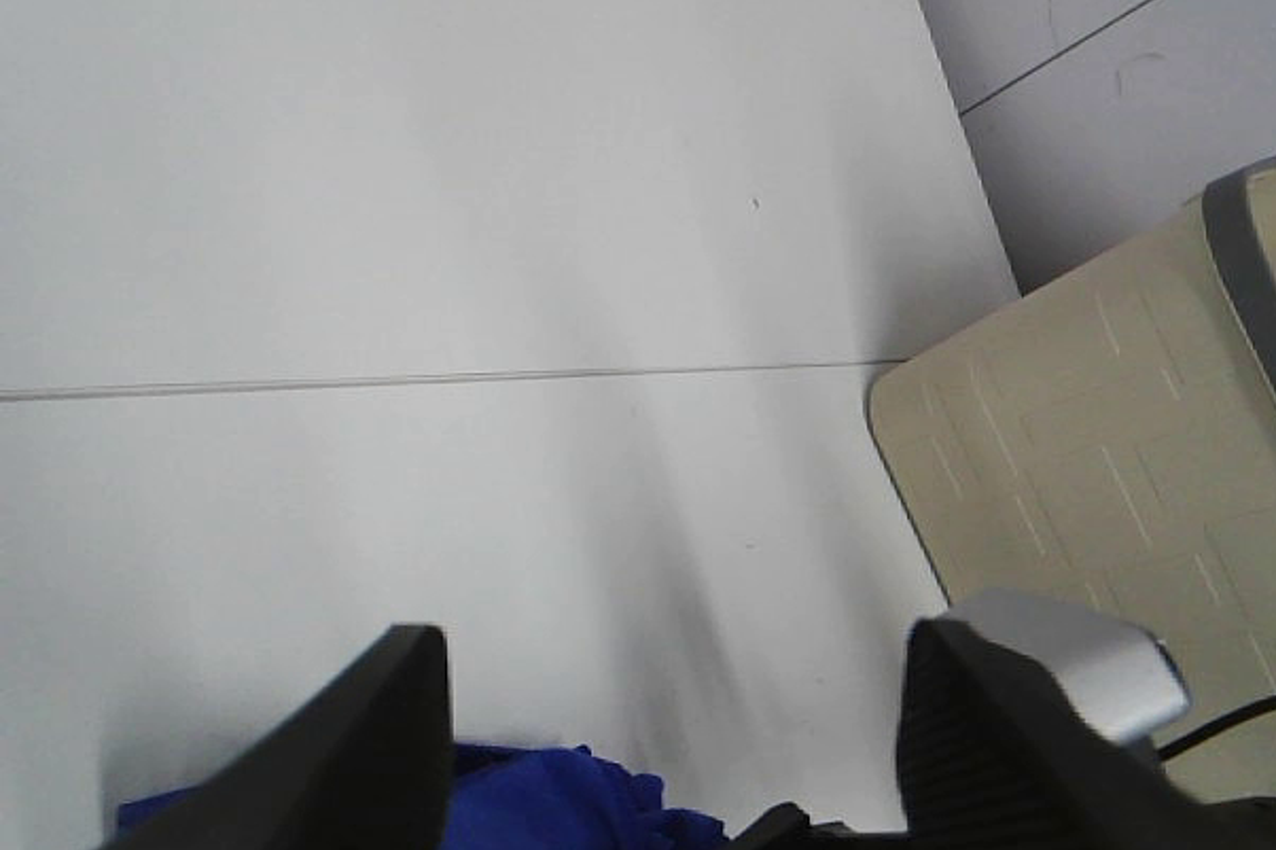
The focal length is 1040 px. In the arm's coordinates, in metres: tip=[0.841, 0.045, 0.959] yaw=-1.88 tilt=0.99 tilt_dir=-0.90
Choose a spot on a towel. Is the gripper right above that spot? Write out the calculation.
Towel: at (539, 831)
Spot straight below the gripper: (90, 798)
Gap right in the image ≈ 0.113 m
Gap up in the image ≈ -0.007 m
Image right, in the arm's axes = (cos(yaw), sin(yaw)) = (cos(-1.88), sin(-1.88)) = (-0.304, -0.953)
Image up, in the arm's axes = (-sin(yaw), cos(yaw)) = (0.953, -0.304)
Move = gap right × image right + gap up × image up = 0.113 × (-0.304, -0.953) + (-0.007) × (0.953, -0.304) = (-0.041, -0.106) m
Goal = tip + move = (0.841, 0.045) + (-0.041, -0.106) = (0.800, -0.061) m
Length of the move = √((-0.041)² + (-0.106)²) = 0.114 m
Lined up (within 0.02 m)? 0.114 ≥ 0.02, so no
